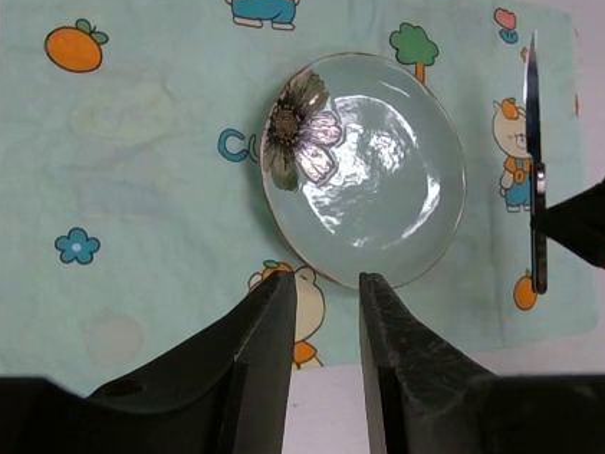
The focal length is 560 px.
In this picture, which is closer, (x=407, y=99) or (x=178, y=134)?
(x=178, y=134)

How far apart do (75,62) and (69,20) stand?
2.9 centimetres

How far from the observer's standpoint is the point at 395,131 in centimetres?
49.6

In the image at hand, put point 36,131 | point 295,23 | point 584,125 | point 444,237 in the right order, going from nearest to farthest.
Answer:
point 36,131 < point 295,23 < point 444,237 < point 584,125

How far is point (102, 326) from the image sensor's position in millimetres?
387

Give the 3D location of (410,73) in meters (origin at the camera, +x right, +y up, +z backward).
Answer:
(0.099, 0.140, -0.505)

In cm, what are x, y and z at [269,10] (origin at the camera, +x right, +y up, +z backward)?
(-2.7, 17.7, -46.0)

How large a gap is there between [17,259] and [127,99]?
0.425ft

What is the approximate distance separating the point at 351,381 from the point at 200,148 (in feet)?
0.725

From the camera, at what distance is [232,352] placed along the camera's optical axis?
92 millimetres

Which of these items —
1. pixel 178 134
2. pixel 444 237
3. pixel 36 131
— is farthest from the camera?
pixel 444 237

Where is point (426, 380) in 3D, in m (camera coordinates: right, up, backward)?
(0.017, -0.021, -0.076)

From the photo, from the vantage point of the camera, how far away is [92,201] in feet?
1.285

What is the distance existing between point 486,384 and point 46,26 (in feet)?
1.398

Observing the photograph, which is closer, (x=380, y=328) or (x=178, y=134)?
(x=380, y=328)

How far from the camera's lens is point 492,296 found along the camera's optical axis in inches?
20.83

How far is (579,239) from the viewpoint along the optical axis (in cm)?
43.1

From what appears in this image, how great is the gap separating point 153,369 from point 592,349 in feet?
2.007

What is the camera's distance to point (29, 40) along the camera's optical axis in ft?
1.260

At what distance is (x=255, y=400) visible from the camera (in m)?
0.095

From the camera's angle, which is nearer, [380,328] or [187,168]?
[380,328]

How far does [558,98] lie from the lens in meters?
0.596

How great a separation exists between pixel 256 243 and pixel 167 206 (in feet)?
0.235
